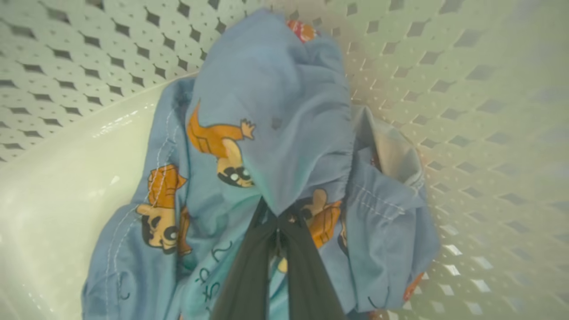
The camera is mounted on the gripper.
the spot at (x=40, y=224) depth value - 118 millimeters
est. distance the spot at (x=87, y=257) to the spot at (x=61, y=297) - 32 millimeters
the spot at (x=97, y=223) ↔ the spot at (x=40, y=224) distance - 31 millimeters
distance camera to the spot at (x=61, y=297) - 124 millimeters
